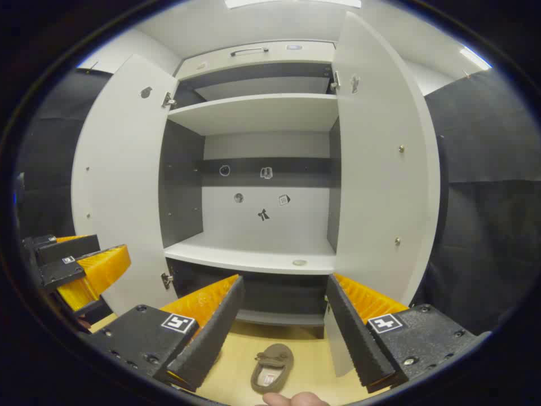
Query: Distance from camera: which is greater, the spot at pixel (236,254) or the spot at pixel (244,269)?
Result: spot at pixel (236,254)
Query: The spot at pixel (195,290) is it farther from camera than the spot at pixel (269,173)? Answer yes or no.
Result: no
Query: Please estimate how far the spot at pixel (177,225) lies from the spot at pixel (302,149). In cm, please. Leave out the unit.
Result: 55.1
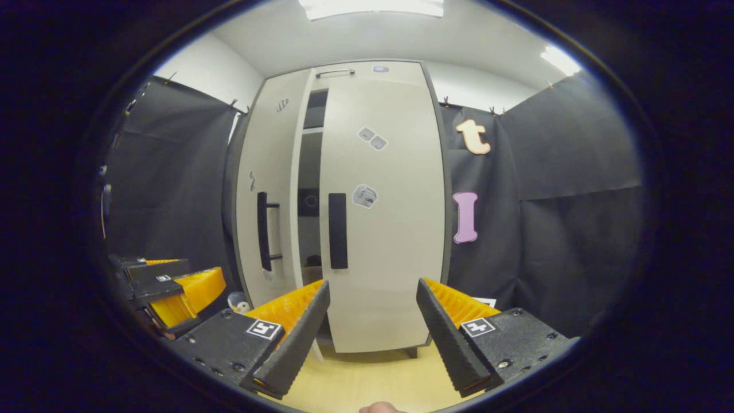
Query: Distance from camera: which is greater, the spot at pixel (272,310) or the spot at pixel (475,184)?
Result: spot at pixel (475,184)
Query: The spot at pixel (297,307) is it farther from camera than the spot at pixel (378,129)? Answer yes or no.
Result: no
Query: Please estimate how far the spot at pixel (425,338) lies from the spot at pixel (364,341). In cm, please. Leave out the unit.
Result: 16.3
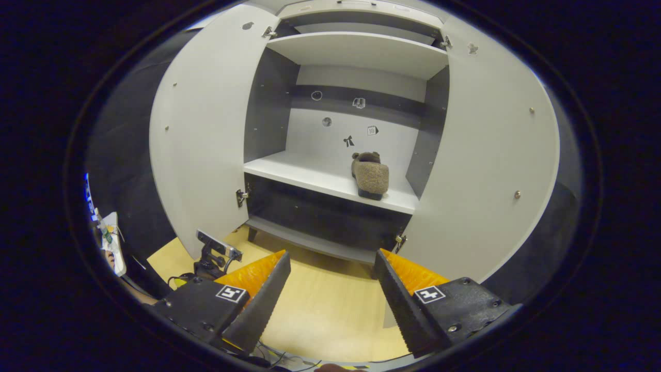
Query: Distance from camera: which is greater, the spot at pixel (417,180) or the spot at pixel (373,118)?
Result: spot at pixel (373,118)
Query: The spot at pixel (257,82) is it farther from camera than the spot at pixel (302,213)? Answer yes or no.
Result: no
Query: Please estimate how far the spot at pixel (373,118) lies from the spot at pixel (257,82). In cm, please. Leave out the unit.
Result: 42.3
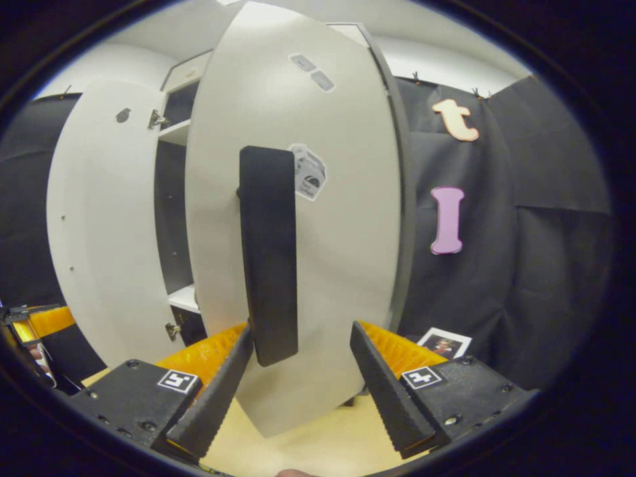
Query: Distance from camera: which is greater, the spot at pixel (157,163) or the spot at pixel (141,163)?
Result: spot at pixel (157,163)
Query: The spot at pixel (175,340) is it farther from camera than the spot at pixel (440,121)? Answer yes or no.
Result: no
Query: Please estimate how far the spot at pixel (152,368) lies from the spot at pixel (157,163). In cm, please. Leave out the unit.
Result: 50.0
